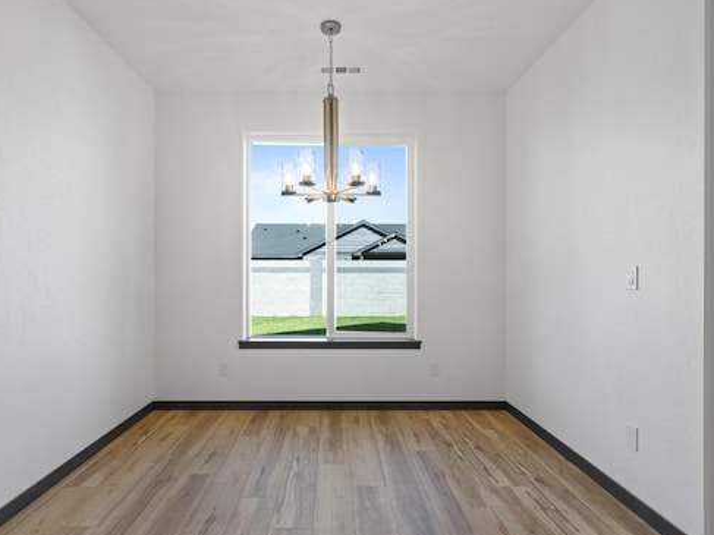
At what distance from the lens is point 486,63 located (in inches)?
157

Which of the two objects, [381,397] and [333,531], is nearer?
[333,531]

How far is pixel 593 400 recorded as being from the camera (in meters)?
3.04

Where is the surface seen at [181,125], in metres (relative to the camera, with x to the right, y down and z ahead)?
(-1.47, -1.19, 4.42)

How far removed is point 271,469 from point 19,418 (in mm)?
1341

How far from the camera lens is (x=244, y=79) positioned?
4.17 meters

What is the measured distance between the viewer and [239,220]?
443 cm

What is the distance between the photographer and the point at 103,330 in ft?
11.2

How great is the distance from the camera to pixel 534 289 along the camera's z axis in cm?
394

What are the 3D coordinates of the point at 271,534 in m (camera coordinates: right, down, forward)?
(-0.37, 1.16, 2.26)

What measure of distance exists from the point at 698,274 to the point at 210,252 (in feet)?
11.3

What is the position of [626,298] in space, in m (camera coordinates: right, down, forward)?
(1.33, 0.16, 2.70)

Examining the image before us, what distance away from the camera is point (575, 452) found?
10.6 ft

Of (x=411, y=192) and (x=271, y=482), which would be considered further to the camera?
(x=411, y=192)

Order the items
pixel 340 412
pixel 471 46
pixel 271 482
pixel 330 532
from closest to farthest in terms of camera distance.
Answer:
pixel 330 532, pixel 271 482, pixel 471 46, pixel 340 412

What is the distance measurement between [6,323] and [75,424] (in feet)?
3.00

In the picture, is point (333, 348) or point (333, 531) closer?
point (333, 531)

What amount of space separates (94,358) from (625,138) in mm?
3279

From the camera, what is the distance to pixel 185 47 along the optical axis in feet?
11.8

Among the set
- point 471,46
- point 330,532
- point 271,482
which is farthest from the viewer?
point 471,46

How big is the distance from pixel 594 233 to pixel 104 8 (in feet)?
10.1

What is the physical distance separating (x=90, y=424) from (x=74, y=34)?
2337mm

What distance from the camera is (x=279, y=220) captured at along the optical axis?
185 inches
